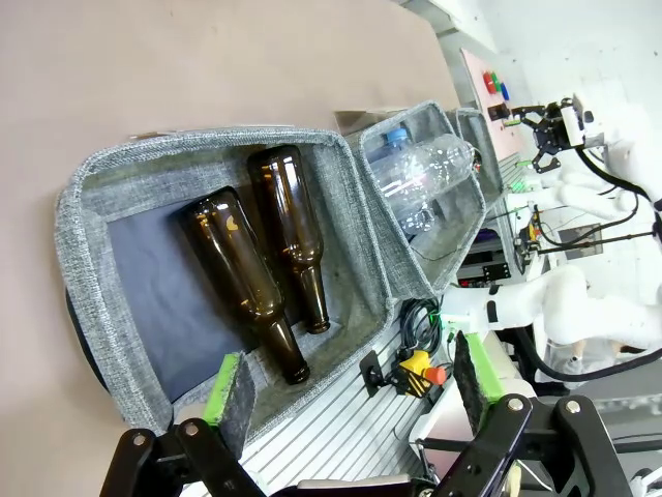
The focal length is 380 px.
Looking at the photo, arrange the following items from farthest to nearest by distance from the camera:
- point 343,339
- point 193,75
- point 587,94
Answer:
point 587,94 → point 343,339 → point 193,75

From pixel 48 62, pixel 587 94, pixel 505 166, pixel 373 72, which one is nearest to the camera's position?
pixel 48 62

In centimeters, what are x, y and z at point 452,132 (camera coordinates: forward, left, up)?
(62.1, -21.5, 21.7)

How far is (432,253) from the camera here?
0.564 m

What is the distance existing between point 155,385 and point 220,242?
129 millimetres

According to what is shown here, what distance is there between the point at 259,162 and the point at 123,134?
0.421ft

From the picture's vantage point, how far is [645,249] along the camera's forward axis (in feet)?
8.190

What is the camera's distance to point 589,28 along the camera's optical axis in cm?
232.1

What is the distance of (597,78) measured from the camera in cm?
247.2

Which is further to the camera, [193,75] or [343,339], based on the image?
[343,339]

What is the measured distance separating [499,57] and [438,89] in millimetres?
2762

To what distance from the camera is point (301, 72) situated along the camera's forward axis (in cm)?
46.7

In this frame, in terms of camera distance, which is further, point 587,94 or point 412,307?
point 587,94

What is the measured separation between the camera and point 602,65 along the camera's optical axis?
2396mm

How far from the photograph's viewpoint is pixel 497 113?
1.755 metres

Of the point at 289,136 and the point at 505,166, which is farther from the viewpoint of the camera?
the point at 505,166

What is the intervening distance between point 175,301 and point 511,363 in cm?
111.3

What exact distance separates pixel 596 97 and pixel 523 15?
0.987m

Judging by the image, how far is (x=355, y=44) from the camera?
0.588 m

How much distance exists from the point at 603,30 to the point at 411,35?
3009mm

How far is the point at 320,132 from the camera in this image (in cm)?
35.9

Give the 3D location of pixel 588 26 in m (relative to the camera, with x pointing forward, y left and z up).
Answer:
(2.316, -2.270, 2.016)

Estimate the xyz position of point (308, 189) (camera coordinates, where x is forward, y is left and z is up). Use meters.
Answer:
(0.408, 0.025, 0.071)
